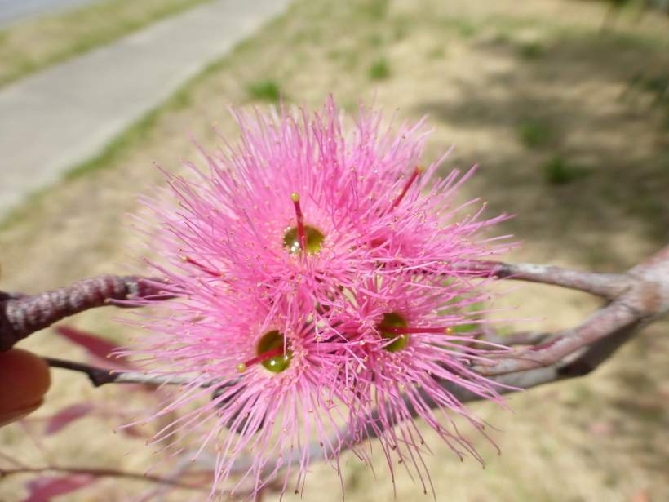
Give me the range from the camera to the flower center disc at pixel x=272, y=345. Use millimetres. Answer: 97 millimetres
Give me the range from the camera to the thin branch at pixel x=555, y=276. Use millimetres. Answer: 91 millimetres
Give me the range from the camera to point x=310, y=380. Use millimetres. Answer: 95 millimetres
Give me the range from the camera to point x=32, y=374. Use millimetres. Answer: 96 millimetres
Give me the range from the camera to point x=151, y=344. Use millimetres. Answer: 97 millimetres
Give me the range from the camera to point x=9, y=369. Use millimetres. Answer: 94 millimetres
